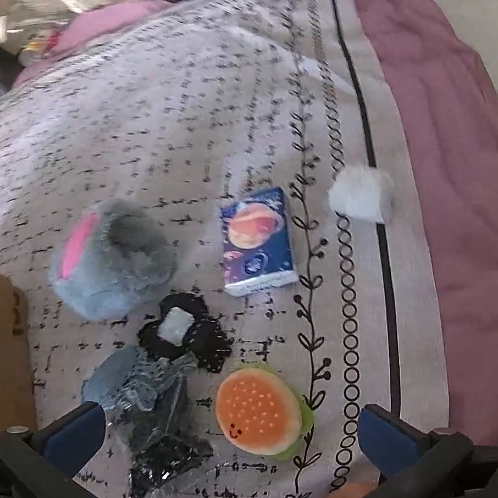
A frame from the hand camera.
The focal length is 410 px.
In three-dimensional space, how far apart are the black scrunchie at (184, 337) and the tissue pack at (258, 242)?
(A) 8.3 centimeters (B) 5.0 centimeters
(A) 8.3 centimeters
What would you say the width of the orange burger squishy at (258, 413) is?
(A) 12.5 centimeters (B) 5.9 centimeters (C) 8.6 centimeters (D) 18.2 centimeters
(B) 5.9 centimeters
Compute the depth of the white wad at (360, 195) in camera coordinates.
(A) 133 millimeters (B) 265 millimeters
(B) 265 millimeters
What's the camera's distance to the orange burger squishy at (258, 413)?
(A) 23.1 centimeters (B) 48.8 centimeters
(A) 23.1 centimeters
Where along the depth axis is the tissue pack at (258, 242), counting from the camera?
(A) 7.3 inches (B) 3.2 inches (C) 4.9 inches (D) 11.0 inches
(D) 11.0 inches
